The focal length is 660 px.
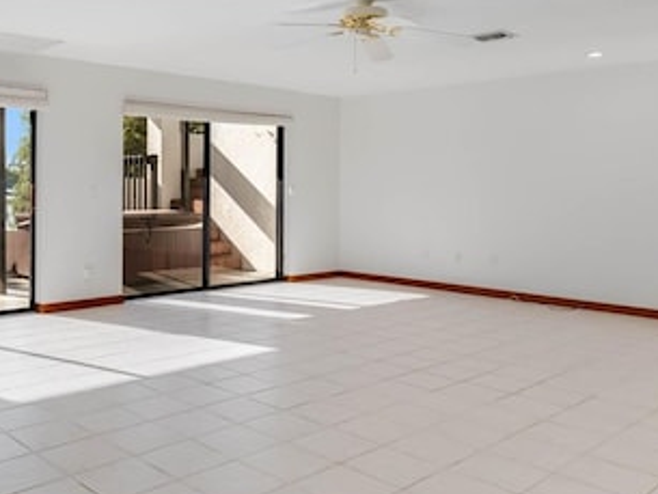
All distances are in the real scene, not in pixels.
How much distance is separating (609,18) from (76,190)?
476cm

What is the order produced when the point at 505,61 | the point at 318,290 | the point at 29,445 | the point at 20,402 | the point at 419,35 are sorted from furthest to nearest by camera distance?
the point at 318,290 → the point at 505,61 → the point at 419,35 → the point at 20,402 → the point at 29,445

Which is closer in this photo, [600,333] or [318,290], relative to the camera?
[600,333]

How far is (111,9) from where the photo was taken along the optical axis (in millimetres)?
4384

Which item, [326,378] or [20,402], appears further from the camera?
[326,378]

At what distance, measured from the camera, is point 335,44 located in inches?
225

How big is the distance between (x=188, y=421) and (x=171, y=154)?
5.71m

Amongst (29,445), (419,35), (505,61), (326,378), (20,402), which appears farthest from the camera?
(505,61)

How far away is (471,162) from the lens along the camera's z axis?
26.8 ft

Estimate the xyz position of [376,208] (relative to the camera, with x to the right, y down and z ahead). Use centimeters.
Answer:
(57, -53, 901)

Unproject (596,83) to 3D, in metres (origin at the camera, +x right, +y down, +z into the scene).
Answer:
(2.64, -1.69, 7.25)

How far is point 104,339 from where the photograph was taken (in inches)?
205

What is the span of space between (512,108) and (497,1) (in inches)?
133

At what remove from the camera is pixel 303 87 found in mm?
8211

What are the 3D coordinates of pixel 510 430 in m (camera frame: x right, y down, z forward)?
(0.89, 0.93, 3.76)

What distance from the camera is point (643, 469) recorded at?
11.1 feet

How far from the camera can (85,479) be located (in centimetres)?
278

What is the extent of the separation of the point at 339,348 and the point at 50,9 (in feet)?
10.9

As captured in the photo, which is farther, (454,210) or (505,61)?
(454,210)

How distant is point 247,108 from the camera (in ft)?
26.0

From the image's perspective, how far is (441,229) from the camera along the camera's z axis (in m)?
8.46

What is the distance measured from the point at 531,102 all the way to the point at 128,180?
4.60 meters

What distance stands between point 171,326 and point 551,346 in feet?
10.2
